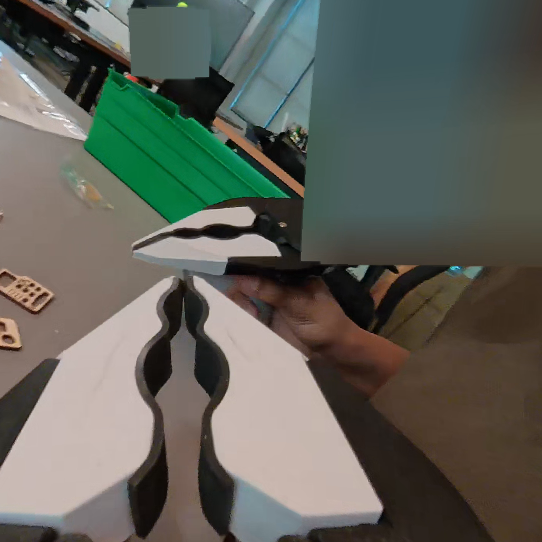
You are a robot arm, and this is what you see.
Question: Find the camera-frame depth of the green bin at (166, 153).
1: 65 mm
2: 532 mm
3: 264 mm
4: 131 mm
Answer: 2

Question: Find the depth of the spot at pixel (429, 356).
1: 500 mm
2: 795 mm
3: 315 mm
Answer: 3

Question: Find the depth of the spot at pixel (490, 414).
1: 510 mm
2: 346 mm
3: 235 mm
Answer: 3

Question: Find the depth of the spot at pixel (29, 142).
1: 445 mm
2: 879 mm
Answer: 1

